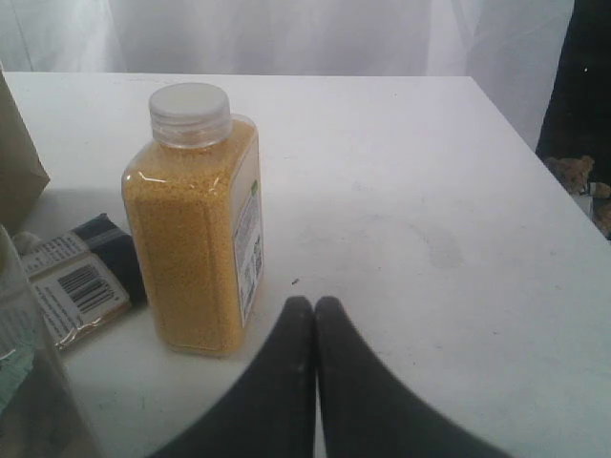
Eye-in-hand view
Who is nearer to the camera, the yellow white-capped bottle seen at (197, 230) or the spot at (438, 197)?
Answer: yellow white-capped bottle seen at (197, 230)
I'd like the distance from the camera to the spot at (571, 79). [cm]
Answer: 130.8
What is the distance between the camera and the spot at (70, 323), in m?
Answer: 0.305
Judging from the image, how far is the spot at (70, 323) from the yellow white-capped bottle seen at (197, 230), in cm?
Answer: 13.1
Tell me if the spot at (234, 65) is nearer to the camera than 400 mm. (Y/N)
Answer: N
